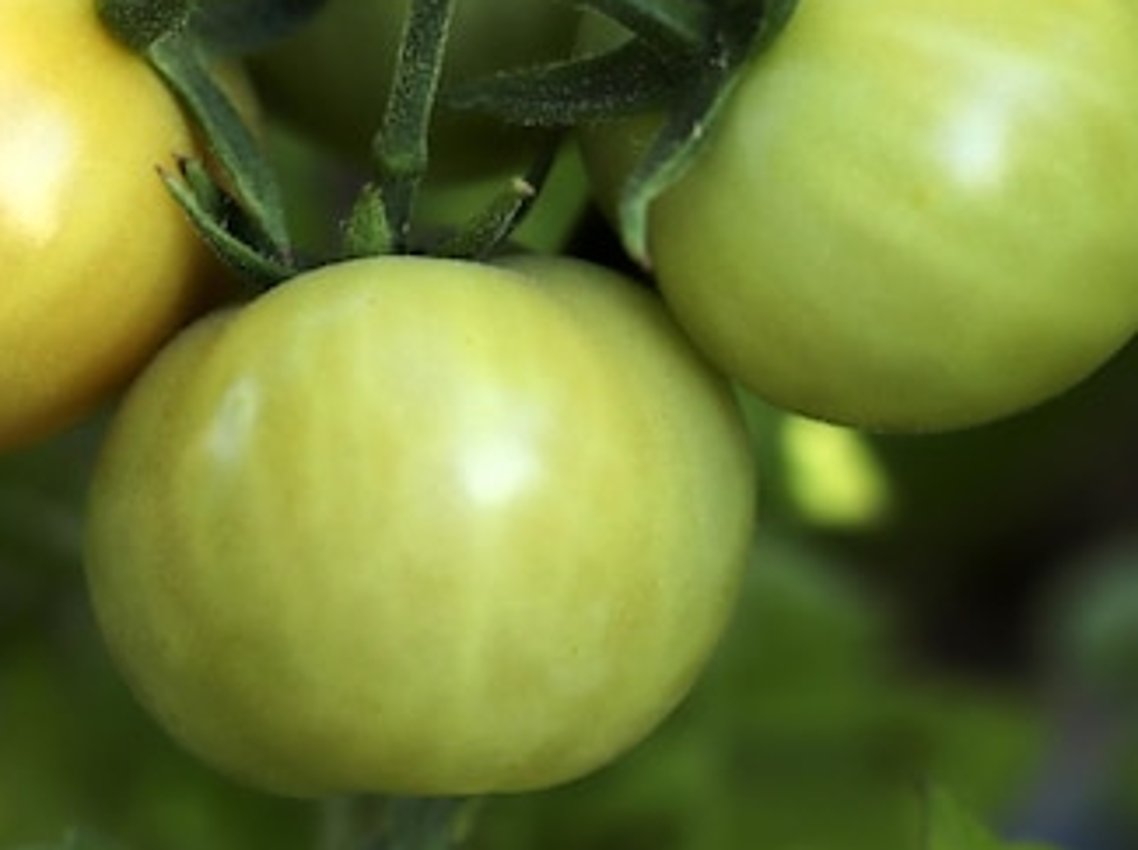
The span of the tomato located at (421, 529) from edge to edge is 63 mm.
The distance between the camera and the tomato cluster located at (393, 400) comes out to 428 mm.
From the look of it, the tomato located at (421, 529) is 426 mm from the camera.
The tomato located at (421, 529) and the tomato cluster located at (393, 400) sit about 12 mm from each other.
